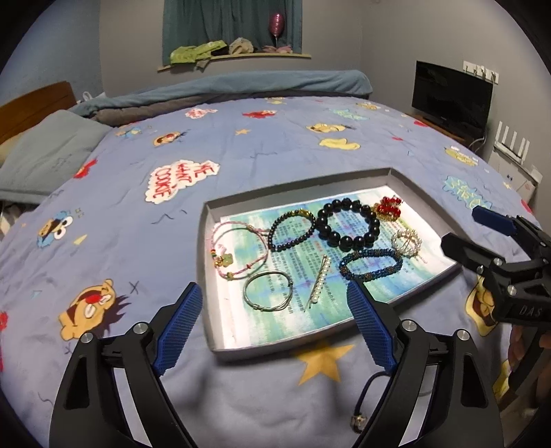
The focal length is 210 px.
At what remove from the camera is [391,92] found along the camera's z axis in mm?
1537

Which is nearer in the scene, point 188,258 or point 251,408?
point 251,408

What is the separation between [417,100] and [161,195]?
1.896 meters

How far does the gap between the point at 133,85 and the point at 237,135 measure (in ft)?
6.645

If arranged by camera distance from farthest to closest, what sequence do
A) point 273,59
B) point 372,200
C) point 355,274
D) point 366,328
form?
point 273,59 > point 372,200 > point 355,274 > point 366,328

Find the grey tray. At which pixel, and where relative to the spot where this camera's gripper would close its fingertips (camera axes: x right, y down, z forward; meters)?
[396, 176], offset (0.192, -0.117, 0.161)

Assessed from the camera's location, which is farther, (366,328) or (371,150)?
(371,150)

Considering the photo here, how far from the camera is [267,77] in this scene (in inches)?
38.06

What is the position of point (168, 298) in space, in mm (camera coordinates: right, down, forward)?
(-109, 73, 190)

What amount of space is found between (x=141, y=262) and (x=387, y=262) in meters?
0.292

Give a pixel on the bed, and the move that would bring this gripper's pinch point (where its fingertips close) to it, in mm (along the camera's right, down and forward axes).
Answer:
(138,214), offset (-223, -57, 162)

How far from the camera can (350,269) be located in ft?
0.682

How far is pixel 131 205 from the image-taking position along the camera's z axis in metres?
0.310

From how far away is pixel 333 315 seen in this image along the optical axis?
0.172m

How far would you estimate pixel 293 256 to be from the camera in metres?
0.226

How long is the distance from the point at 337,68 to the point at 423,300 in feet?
8.633

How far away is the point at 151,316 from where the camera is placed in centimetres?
17.2

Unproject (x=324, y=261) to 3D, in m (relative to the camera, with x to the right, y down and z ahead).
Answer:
(0.051, 0.035, 0.218)

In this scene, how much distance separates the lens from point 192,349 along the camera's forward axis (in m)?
0.151
